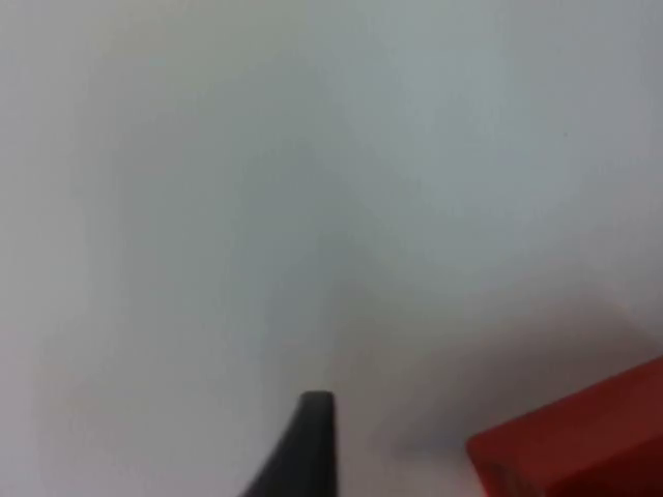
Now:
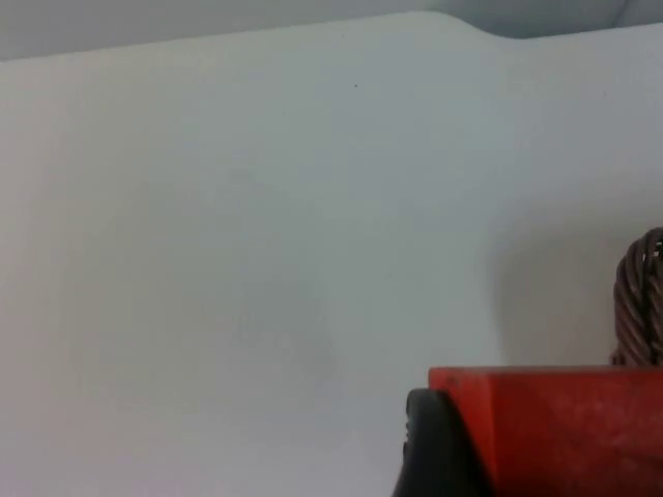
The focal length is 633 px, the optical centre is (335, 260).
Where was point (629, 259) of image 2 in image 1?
out of view
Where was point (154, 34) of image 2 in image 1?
out of view
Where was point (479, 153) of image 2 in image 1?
out of view
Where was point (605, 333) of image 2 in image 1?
out of view
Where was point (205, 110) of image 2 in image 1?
out of view
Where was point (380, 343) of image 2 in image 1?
[504, 136]
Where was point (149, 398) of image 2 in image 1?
[30, 221]
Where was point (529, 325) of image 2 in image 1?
out of view
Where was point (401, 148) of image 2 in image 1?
out of view
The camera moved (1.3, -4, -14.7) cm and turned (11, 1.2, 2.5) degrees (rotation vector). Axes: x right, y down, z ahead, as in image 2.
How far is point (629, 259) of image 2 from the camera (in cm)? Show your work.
In image 1: out of view, so can't triangulate
Estimated depth: about 23.9 cm
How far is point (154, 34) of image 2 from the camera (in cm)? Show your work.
In image 1: out of view, so can't triangulate
Estimated depth: about 34.4 cm
